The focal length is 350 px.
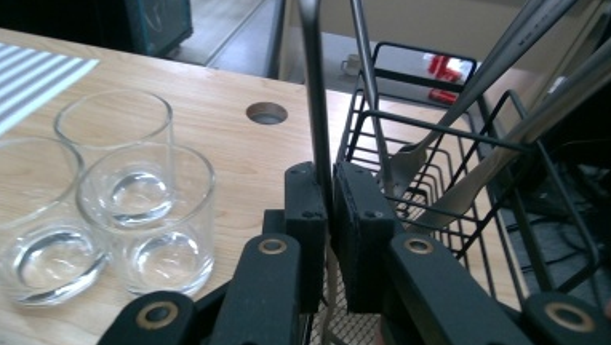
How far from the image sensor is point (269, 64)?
5.467 feet

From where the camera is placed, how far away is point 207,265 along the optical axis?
0.753 ft

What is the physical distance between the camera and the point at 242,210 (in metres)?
0.296

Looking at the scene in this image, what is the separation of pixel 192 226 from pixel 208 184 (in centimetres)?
3.3

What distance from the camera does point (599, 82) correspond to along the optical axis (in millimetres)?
118

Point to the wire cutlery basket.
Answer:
[472,178]

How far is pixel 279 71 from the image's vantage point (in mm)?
1703

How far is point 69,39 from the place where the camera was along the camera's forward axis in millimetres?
1328

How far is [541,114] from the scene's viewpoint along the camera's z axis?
0.135 m

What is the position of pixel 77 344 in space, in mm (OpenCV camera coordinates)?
(-136, 103, 202)

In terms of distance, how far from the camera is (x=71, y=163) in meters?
0.218

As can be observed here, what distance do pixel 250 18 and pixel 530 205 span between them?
2.088m

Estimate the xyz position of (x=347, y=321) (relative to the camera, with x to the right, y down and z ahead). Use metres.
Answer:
(0.028, 0.101, 0.234)

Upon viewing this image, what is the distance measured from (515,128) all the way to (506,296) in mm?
178

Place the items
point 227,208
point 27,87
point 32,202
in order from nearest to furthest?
point 32,202 → point 227,208 → point 27,87

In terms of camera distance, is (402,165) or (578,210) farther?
(578,210)

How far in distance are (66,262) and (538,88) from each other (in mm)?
1832

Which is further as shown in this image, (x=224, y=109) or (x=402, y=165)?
(x=224, y=109)
